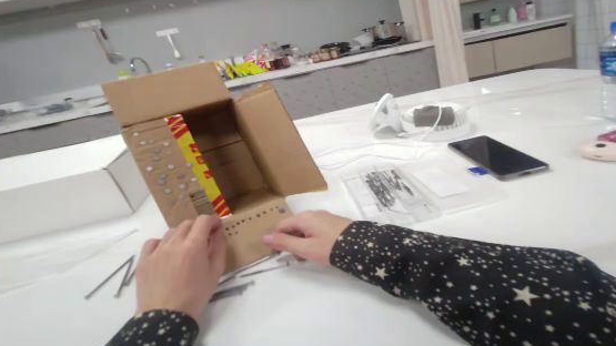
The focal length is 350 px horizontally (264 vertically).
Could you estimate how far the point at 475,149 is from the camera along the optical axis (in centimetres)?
61.1

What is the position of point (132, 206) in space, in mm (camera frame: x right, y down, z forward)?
(-329, 75, 716)

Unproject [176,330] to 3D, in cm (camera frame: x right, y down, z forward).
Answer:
(-11.2, 17.3, 36.1)

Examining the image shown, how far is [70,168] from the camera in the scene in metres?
0.69

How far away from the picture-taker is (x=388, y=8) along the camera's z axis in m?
2.41

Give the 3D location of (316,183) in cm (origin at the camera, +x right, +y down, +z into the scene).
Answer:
(1.2, 1.5, 47.9)

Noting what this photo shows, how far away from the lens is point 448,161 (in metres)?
0.59

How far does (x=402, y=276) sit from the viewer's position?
353 mm

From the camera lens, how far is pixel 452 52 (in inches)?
80.95

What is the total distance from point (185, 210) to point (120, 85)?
0.23 meters

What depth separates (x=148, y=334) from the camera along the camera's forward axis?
0.35 meters

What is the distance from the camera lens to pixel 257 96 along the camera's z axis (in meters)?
0.45

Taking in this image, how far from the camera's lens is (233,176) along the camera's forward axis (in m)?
0.65
